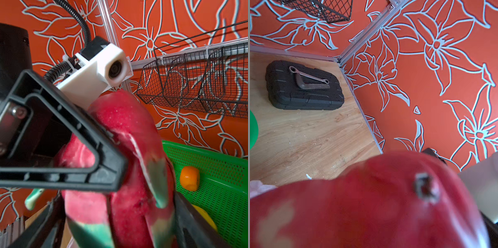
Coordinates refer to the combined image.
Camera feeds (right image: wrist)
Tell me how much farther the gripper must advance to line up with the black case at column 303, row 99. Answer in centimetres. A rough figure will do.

36

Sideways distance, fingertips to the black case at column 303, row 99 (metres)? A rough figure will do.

left 0.24

